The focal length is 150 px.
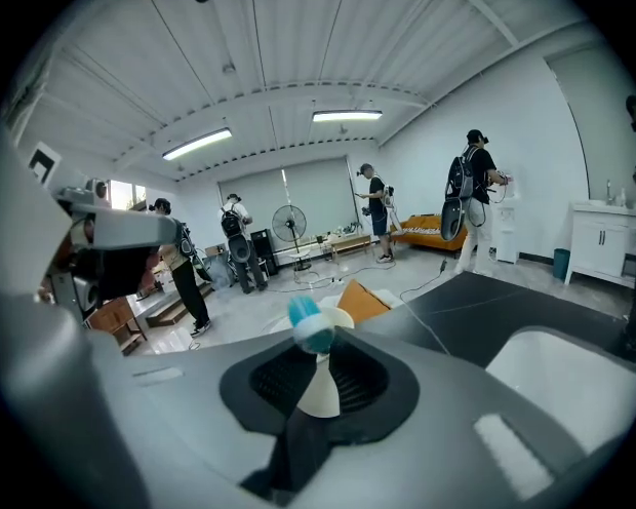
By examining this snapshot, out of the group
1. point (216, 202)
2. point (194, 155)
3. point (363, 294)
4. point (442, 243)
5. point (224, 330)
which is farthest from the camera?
point (216, 202)

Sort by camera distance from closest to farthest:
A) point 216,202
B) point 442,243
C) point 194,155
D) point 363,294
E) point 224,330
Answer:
point 363,294
point 224,330
point 442,243
point 194,155
point 216,202

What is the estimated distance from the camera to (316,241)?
3.868 m

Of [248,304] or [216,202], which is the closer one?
[248,304]

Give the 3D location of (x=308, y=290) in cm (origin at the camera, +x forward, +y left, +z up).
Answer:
(218.3, 14.0, -52.2)

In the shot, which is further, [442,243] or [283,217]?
[283,217]

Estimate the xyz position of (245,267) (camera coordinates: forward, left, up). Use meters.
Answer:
(2.618, 1.284, -0.231)

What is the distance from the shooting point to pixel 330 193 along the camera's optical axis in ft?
12.233

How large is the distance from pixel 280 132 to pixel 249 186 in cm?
147.0

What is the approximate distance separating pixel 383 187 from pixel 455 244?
142.3 cm

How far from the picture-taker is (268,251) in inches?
129.44

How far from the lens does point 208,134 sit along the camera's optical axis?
5.076 feet

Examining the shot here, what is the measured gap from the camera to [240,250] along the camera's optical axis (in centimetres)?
236.6

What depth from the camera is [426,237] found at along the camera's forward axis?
7.515ft

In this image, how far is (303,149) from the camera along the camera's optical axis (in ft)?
10.727

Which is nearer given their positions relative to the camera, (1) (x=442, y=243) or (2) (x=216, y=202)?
(1) (x=442, y=243)

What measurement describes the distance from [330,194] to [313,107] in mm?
2057

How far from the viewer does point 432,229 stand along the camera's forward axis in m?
2.376

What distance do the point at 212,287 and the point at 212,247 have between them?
3.167ft

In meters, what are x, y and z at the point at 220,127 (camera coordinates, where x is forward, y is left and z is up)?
(1.809, 1.586, 2.001)

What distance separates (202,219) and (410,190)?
5003 millimetres

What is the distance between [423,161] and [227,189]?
441.7 cm

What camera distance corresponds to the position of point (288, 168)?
11.320 feet
